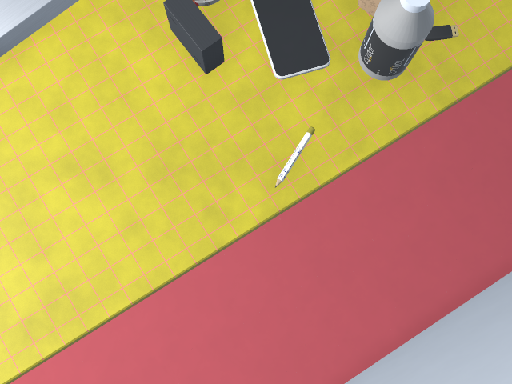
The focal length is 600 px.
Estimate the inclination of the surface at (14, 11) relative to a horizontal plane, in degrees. 11
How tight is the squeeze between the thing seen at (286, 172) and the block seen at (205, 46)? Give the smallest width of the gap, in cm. 14.1
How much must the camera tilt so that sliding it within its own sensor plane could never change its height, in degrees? 11
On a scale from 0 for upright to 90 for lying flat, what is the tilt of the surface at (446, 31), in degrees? 88
